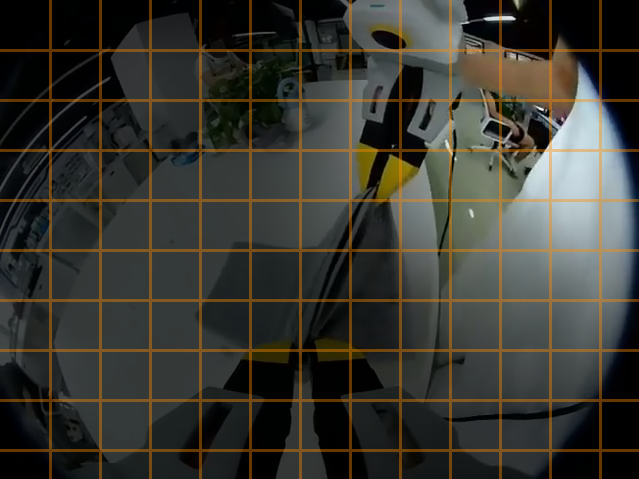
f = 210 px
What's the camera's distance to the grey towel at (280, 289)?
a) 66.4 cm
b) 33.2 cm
b
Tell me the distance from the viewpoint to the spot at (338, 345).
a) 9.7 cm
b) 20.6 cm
a
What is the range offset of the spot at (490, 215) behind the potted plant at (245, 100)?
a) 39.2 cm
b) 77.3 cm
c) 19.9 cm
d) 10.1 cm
b
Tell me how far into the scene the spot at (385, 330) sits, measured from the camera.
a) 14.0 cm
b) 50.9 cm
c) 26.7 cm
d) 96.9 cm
c
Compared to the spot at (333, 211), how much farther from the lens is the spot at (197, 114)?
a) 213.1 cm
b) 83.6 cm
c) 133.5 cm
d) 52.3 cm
a
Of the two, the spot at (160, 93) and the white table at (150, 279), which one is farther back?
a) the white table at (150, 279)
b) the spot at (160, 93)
b
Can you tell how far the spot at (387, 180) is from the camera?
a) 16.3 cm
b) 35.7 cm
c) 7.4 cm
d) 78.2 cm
a
